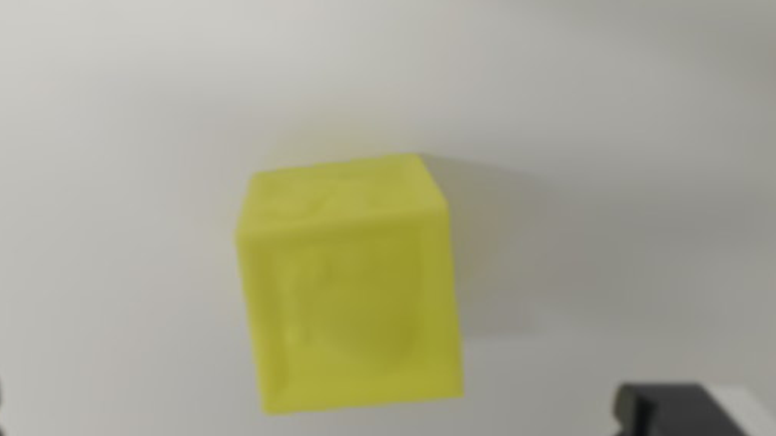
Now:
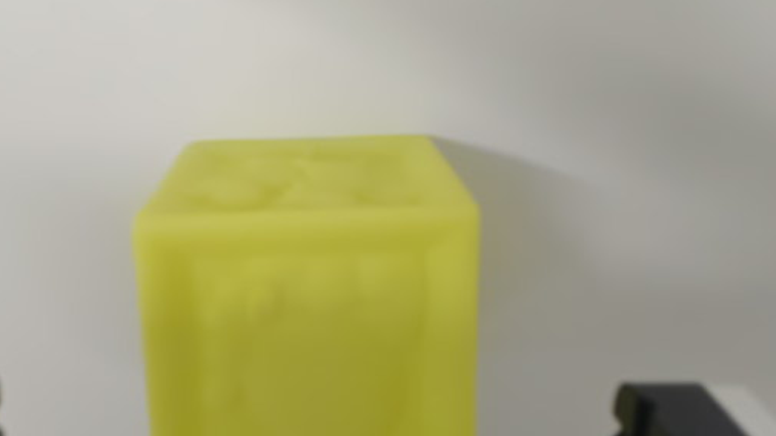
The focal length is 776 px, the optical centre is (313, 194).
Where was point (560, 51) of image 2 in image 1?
[504, 87]
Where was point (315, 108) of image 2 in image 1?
[339, 141]
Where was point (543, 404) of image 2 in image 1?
[522, 334]
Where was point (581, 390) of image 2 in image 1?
[548, 321]
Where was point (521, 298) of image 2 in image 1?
[497, 260]
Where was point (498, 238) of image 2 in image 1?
[476, 219]
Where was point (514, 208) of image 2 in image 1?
[485, 197]
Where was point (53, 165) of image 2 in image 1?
[162, 198]
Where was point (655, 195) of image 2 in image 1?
[583, 179]
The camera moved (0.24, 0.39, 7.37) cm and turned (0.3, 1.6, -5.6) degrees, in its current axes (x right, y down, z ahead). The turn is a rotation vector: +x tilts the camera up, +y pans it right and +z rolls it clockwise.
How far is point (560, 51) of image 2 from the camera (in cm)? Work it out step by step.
Same point in image 1: (504, 87)
Lens distortion: small
With the camera's turn undone = (504, 87) rotated by (-0.3, -1.6, 5.6) degrees = (490, 110)
Shift in x = 490 - 560 = -70 px
Pixels from centre = 490 - 313 = 177 px
Depth = (focal length * move right - pixels from centre * move ahead) / shift = (776 * 0.24 - 177 * 7.37) / (-70) = (186.24 - 1304.49) / (-70) = -1118.25 / (-70) = 16.0 cm
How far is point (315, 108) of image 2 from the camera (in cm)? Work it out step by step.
Same point in image 1: (339, 141)
Lens distortion: small
With the camera's turn undone = (339, 141) rotated by (-0.3, -1.6, 5.6) degrees = (322, 147)
Shift in y = 147 - 108 = 39 px
Pixels from centre = 147 - 194 = -47 px
Depth = (focal length * move down - pixels from centre * move ahead) / shift = (776 * 0.39 - (-47) * 7.37) / 39 = (302.64 - (-346.39)) / 39 = 649.03 / 39 = 16.6 cm
